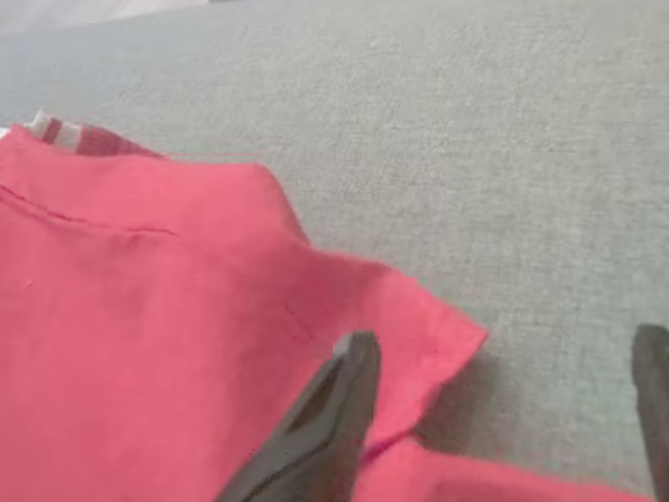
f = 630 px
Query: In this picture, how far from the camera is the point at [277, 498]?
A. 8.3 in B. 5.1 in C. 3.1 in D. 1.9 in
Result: C. 3.1 in
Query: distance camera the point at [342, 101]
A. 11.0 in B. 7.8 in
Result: A. 11.0 in
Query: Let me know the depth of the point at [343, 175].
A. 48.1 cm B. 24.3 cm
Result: B. 24.3 cm
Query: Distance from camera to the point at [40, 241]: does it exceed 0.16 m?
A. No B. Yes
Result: B. Yes
